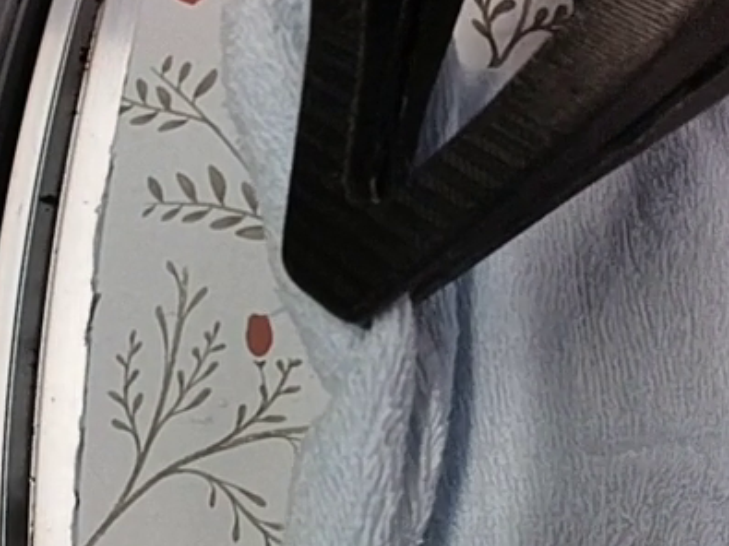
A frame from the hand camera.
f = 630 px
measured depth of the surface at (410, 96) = 8.9 cm
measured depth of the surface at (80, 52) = 16.4 cm
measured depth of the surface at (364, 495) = 8.2 cm
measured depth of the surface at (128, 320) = 12.4 cm
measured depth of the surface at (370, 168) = 8.1 cm
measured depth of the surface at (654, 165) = 12.6 cm
